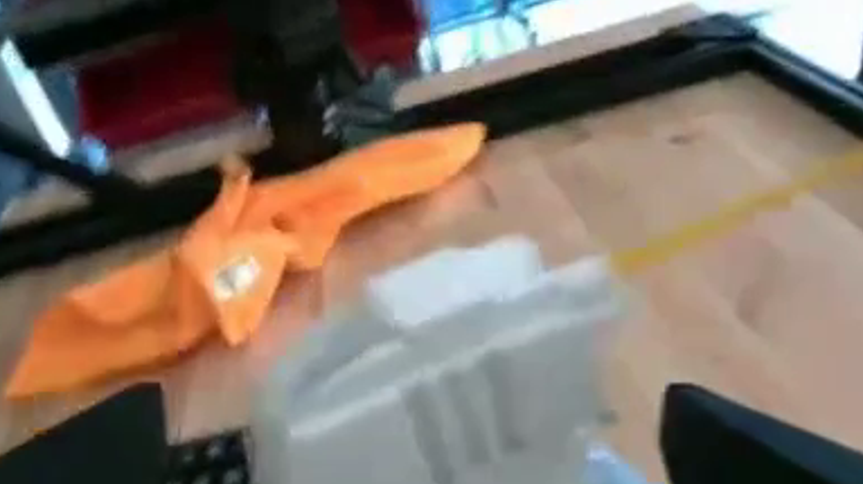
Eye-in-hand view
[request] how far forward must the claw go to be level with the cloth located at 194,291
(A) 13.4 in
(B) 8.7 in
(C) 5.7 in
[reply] A
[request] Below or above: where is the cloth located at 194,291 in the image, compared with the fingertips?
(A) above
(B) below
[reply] A
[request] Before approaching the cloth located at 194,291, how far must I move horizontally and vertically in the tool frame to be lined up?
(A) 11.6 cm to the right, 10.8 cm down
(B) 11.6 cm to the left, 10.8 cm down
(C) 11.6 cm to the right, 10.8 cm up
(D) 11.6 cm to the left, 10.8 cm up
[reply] B
